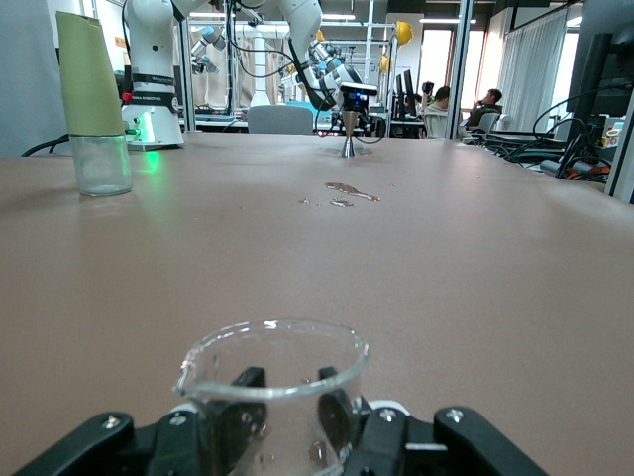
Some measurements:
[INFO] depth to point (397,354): 21.9 cm
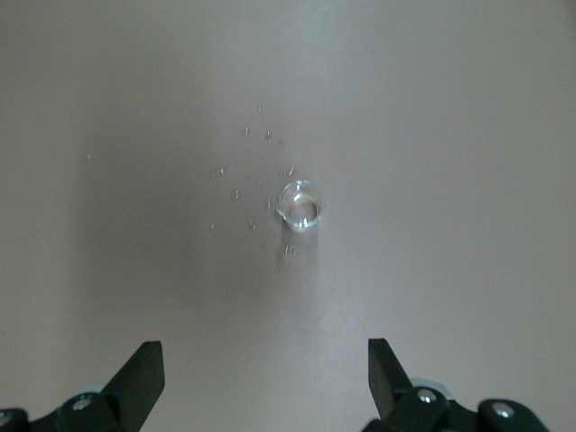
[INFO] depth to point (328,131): 45.1 cm
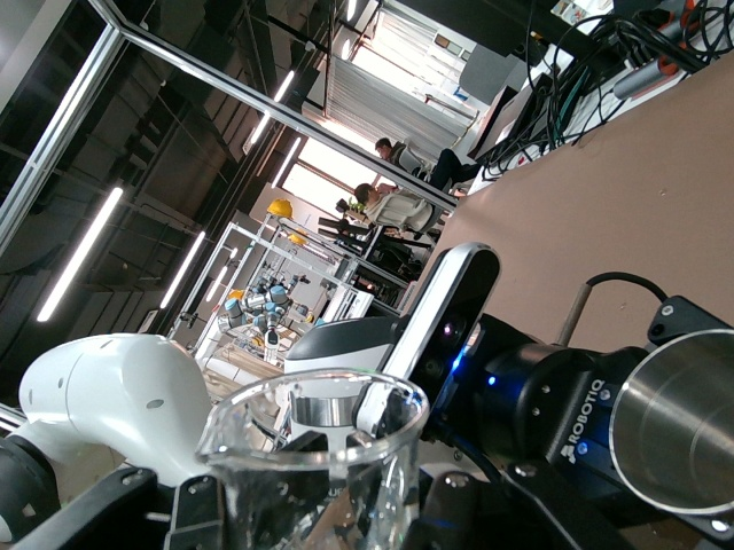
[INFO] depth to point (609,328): 45.5 cm
